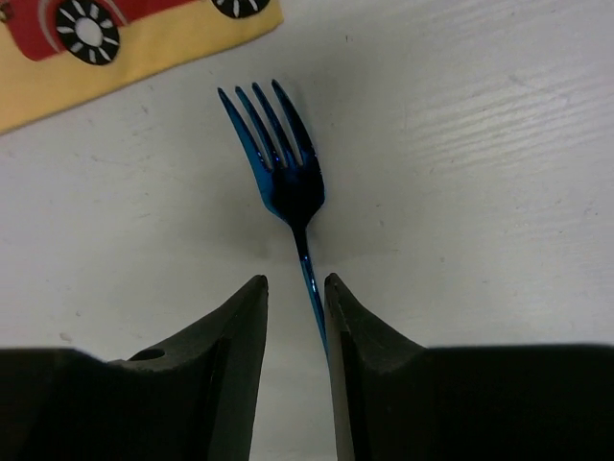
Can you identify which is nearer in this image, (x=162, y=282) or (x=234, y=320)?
(x=234, y=320)

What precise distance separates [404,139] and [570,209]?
0.066 metres

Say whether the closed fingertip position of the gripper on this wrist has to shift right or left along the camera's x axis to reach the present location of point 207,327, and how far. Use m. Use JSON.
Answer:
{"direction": "left", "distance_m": 0.019}

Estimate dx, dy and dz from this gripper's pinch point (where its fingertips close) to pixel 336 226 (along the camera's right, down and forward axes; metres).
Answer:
(0.016, -0.022, 0.000)

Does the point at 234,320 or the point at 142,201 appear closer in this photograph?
the point at 234,320

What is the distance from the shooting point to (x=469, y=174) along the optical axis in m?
0.130

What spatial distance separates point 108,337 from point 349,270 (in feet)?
0.471

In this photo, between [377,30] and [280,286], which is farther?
[280,286]

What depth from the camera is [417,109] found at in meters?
0.119

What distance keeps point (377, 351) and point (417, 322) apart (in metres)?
0.110

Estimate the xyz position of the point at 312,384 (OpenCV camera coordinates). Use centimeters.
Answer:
(0.2, 8.6, 21.5)

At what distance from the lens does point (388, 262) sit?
158 mm

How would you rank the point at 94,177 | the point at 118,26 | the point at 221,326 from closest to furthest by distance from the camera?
the point at 221,326 → the point at 118,26 → the point at 94,177

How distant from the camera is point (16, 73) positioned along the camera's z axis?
0.410 feet

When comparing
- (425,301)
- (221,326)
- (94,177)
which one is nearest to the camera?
(221,326)

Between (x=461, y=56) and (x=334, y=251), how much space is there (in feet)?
0.272

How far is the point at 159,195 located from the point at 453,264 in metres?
0.121

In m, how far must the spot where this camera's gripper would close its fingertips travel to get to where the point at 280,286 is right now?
0.025

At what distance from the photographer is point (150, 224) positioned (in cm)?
15.8

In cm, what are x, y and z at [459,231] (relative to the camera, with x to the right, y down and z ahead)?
(5.7, -0.1, 14.5)

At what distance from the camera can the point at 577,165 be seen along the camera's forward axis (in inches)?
4.90

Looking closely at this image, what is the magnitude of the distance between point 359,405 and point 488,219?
11.0 cm

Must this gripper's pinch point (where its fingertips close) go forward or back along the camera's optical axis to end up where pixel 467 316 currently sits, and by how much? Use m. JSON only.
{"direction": "forward", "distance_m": 0.022}

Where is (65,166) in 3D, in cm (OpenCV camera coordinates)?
(-9.4, -2.6, 14.5)

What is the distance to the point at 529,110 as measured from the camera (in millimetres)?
116

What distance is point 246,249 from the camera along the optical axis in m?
0.161

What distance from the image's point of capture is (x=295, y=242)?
154 millimetres
